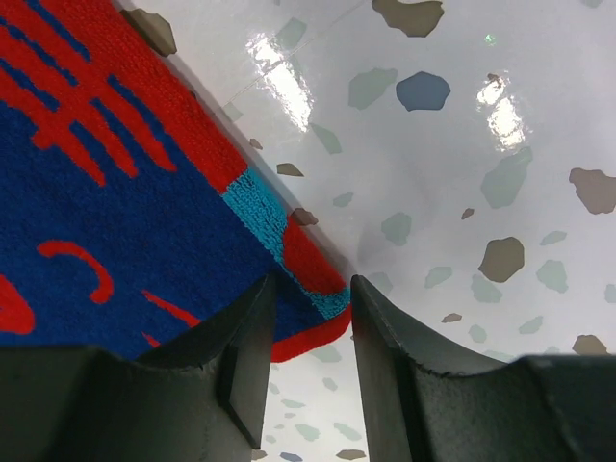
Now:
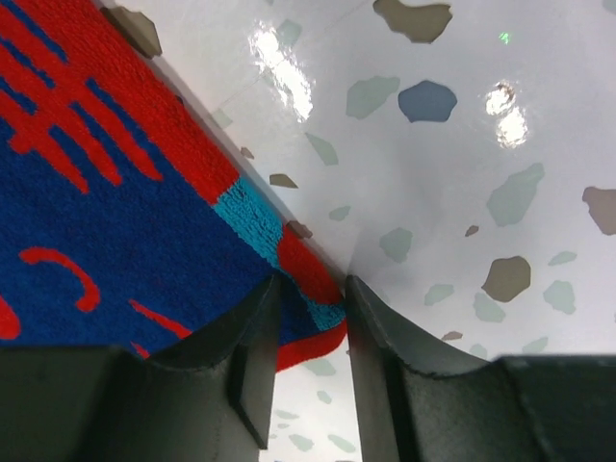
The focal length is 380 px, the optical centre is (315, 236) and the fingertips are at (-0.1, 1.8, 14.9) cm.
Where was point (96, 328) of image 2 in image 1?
[109, 320]
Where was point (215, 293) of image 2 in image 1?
[221, 285]
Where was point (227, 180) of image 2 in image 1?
[236, 170]
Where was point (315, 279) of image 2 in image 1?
[318, 269]
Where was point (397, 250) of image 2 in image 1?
[398, 234]
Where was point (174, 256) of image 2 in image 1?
[185, 247]
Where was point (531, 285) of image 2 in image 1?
[525, 265]
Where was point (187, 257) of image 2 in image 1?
[196, 248]
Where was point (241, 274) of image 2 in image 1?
[244, 268]
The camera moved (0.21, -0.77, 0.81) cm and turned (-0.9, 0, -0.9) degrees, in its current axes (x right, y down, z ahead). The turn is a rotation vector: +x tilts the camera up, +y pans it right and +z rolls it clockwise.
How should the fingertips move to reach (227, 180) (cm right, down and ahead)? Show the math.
Match in image 1: (236, 170)
Lens distortion: small
With the camera's turn undone = (236, 170) rotated by (0.9, 0, 0.9) degrees = (237, 163)
Parallax in y = 163 - 180 = -17 px
Pixels from centre = 163 - 236 = -73 px
Depth = (focal length * move down - pixels from centre * move ahead) / parallax = (380 * (-0.77) - (-73) * 0.81) / (-17) = (-292.6 - (-59.13)) / (-17) = -233.47 / (-17) = 13.7 cm
Right of the camera = (x - centre x) * depth / focal length = (227 - 315) * 13.7 / 380 = -3.2 cm
Down from the camera = (y - centre y) * depth / focal length = (180 - 236) * 13.7 / 380 = -2.0 cm
From the fingertips = (right, down, depth) - fingertips = (-3.2, -2.0, 13.7) - (-0.1, 1.8, 14.9) = (-3.1, -3.8, -1.2) cm
Between the fingers? no
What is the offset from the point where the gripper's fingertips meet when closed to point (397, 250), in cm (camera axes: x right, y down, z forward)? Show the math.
Match in image 1: (398, 234)
Lens distortion: small
With the camera's turn undone = (398, 234) rotated by (0.9, 0, 0.9) degrees = (398, 229)
Parallax in y = 229 - 250 = -21 px
Pixels from centre = 229 - 236 = -7 px
Depth = (focal length * move down - pixels from centre * move ahead) / parallax = (380 * (-0.77) - (-7) * 0.81) / (-21) = (-292.6 - (-5.67)) / (-21) = -286.93 / (-21) = 13.7 cm
Right of the camera = (x - centre x) * depth / focal length = (397 - 315) * 13.7 / 380 = 3.0 cm
Down from the camera = (y - centre y) * depth / focal length = (250 - 236) * 13.7 / 380 = 0.5 cm
From the fingertips = (right, down, depth) - fingertips = (3.0, 0.5, 13.7) - (-0.1, 1.8, 14.9) = (3.1, -1.3, -1.2) cm
Between the fingers? maybe
